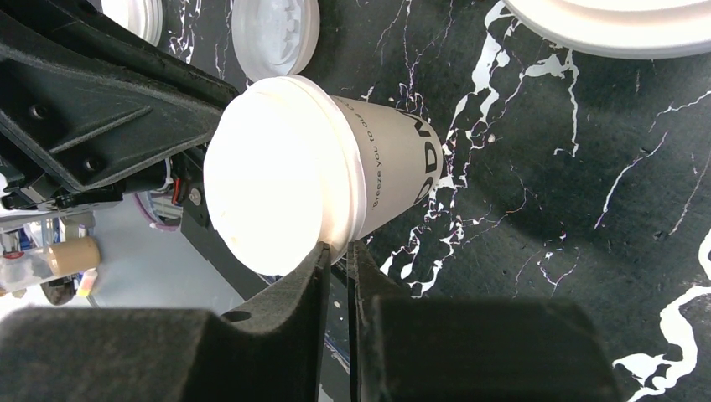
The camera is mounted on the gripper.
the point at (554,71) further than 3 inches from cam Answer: Yes
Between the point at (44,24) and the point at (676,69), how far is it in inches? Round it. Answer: 11 inches
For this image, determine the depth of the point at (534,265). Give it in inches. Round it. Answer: 8 inches
